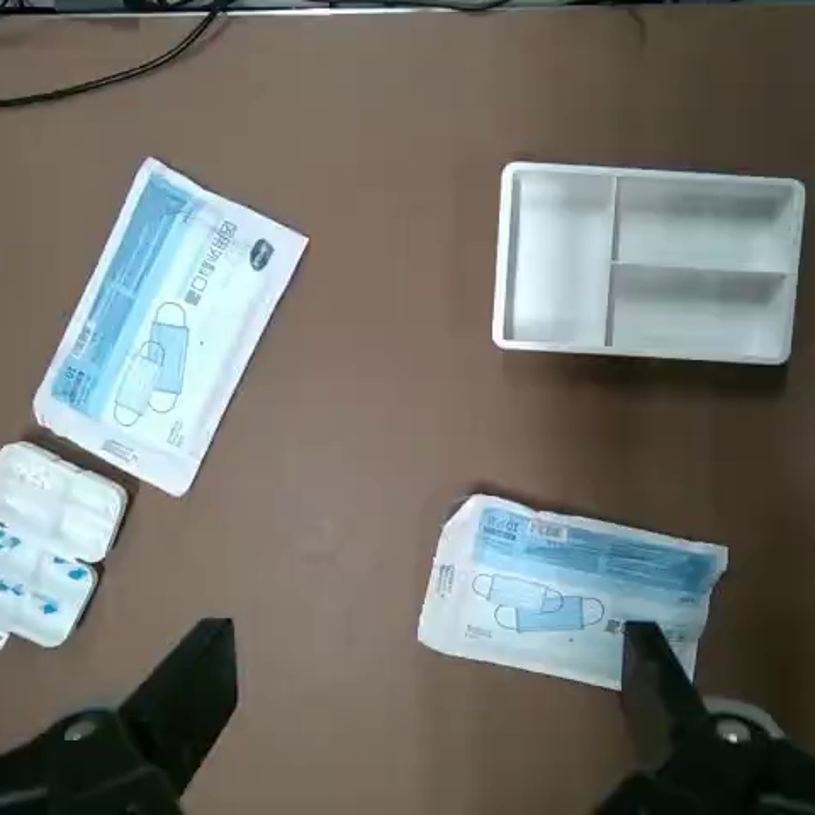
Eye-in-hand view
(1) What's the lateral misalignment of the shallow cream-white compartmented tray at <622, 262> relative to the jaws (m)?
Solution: Right by 0.128 m
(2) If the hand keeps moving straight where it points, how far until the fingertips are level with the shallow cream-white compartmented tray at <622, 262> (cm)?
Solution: 40.6 cm
